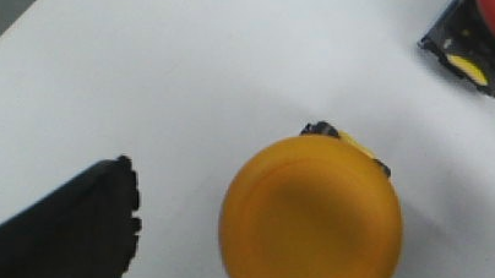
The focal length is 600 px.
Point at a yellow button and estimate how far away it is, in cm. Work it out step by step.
Pixel: (310, 222)
Endpoints: (219, 230), (401, 230)
Size in pixels = 401 - 219 = 182 px
True size: about 3.8 cm
Distance from the camera = focal length * true size / size in pixels = 600 * 3.8 / 182 = 12.5 cm
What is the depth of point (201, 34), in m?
0.204
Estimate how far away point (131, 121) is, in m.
0.200
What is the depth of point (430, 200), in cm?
19.8
